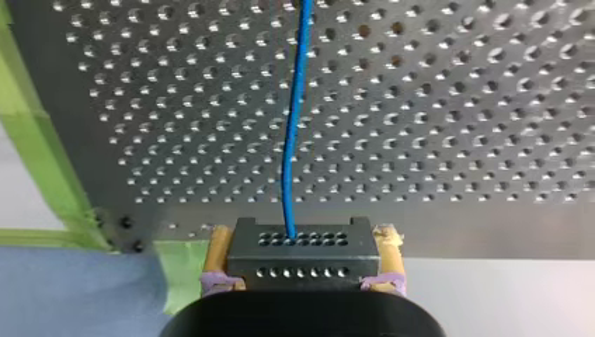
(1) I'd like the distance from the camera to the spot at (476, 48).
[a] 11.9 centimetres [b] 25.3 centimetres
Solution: [b] 25.3 centimetres
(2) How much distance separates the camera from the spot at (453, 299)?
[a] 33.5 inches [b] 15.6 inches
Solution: [b] 15.6 inches
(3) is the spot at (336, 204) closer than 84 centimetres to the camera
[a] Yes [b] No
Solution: [a] Yes
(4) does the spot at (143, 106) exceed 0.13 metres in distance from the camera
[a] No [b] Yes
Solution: [b] Yes
